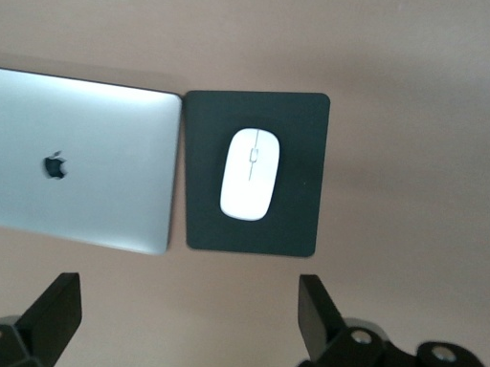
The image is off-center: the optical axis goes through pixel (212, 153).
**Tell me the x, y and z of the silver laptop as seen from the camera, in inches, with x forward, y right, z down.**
(17.9, -7.2, 0.2)

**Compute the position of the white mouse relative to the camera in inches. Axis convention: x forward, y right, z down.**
(16.6, 1.7, 0.7)

